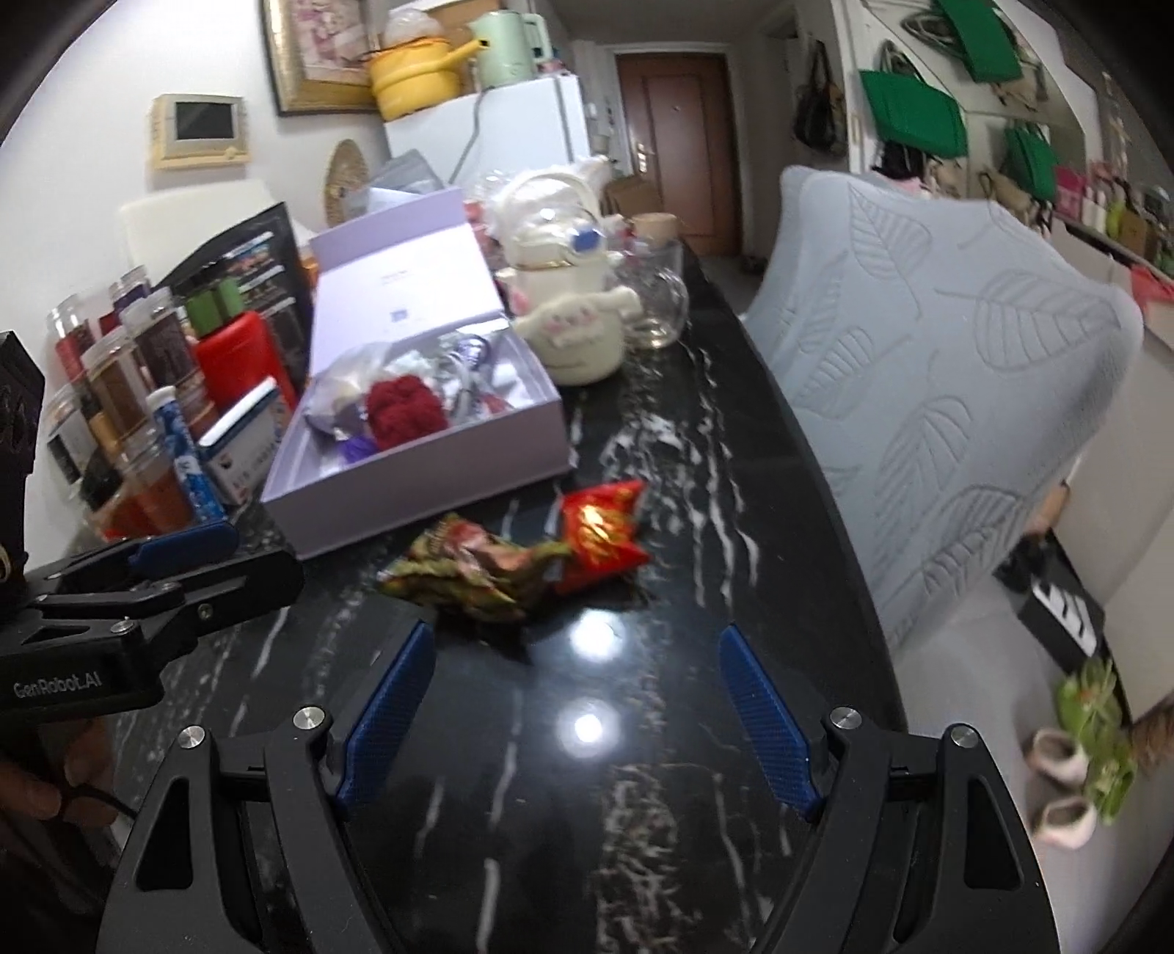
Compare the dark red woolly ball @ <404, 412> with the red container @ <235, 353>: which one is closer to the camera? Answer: The dark red woolly ball
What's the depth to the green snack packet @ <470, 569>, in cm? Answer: Around 20.9 cm
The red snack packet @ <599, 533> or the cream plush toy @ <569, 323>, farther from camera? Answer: The cream plush toy
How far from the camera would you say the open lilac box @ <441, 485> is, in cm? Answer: Around 29.8 cm
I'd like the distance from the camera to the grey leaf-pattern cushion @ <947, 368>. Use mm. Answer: Around 254 mm
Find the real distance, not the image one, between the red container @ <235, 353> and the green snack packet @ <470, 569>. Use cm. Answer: Around 41.4 cm
